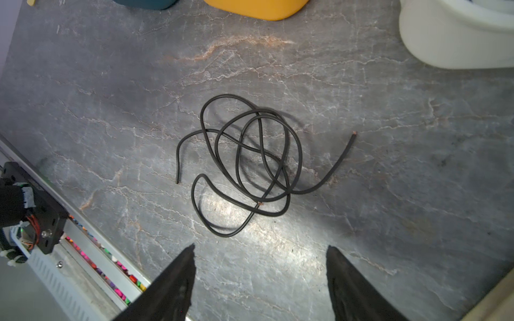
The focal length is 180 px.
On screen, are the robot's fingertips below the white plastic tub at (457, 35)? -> Yes.
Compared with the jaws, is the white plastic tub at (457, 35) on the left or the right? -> Right.
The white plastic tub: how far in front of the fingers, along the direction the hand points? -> Around 5.7 cm.
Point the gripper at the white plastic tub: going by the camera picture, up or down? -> Up.
